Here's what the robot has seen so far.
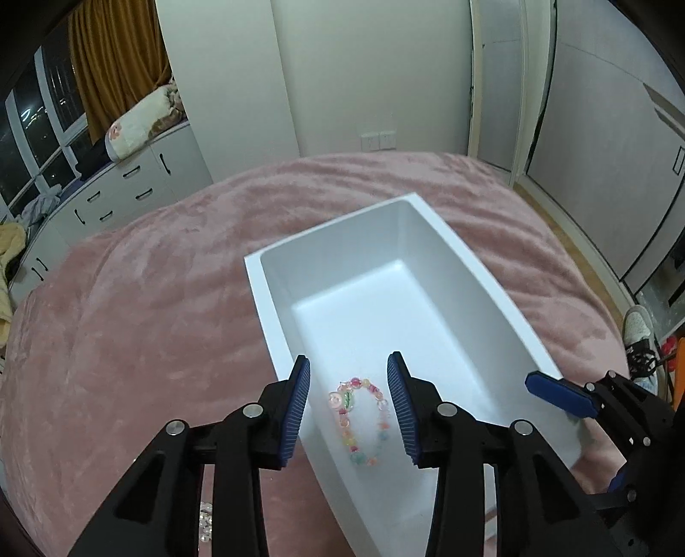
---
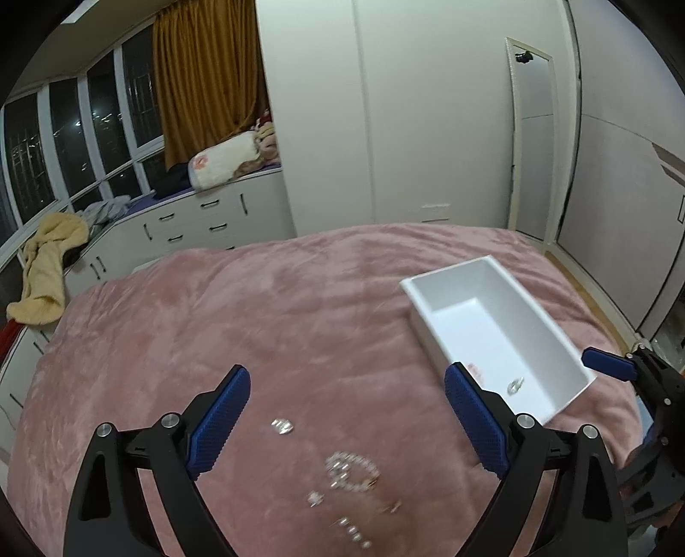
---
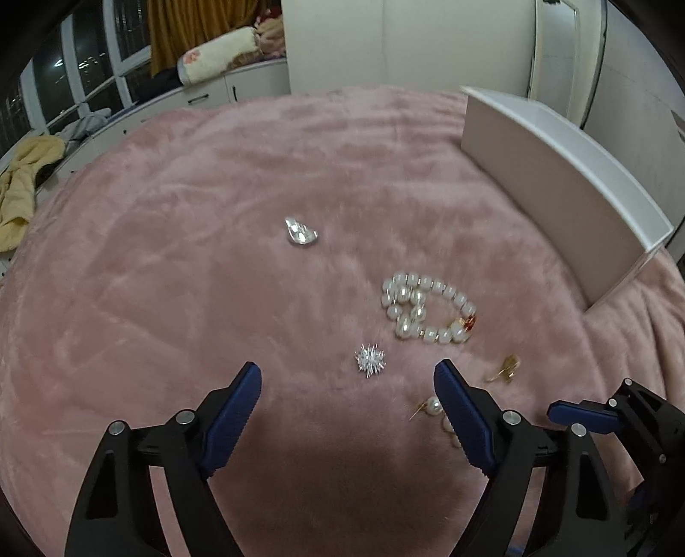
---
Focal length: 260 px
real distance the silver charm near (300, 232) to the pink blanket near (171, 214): 15.1 cm
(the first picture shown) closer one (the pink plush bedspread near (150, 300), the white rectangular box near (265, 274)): the white rectangular box
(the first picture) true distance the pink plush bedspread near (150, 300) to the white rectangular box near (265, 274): 26.7 cm
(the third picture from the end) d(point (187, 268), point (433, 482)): 43.1 cm
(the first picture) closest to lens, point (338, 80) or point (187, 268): point (187, 268)
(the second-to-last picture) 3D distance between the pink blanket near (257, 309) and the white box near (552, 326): 53.7 cm
